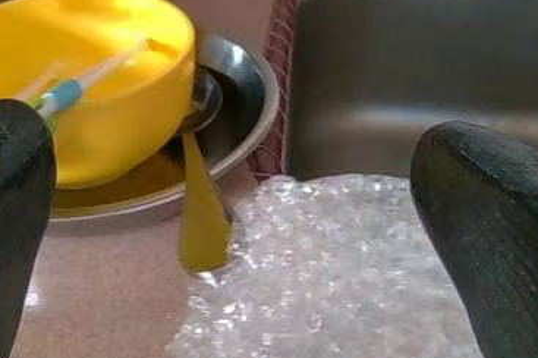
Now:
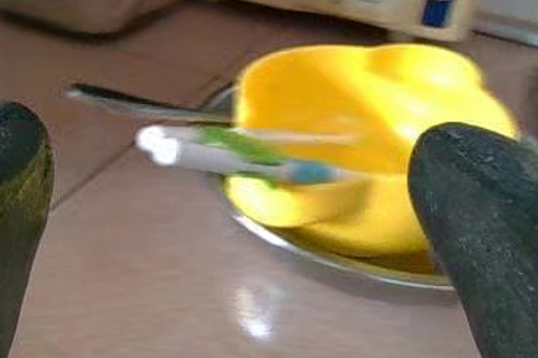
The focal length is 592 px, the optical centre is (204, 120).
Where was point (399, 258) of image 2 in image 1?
[108, 187]
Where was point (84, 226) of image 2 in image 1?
out of view
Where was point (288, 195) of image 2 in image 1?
out of view
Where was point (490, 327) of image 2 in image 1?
on the gripper
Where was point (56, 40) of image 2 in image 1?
out of view
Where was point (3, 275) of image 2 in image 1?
on the gripper
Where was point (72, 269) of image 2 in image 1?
out of view
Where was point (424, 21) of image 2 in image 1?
out of view
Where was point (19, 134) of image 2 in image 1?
on the gripper
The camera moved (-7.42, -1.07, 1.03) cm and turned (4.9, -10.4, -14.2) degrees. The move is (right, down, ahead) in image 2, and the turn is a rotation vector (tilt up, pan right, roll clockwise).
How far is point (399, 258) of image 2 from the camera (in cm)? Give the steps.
Match in image 1: (108, 187)
Lens distortion: small
Without the rotation = (108, 187) rotated by (-4.9, 10.4, 14.2) degrees = (195, 225)
Shift in x = 195 - 399 = -204 px
Pixels from centre = 195 - 204 = -9 px
Depth = (focal length × move right - pixels from centre × move ahead) / shift = (592 × (-7.42) - (-9) × 1.03) / (-204) = (-4392.64 - (-9.27)) / (-204) = -4383.37 / (-204) = 21.5 cm
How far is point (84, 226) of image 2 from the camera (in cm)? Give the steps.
Match in image 1: out of view, so can't triangulate
Estimated depth ≈ 24.8 cm
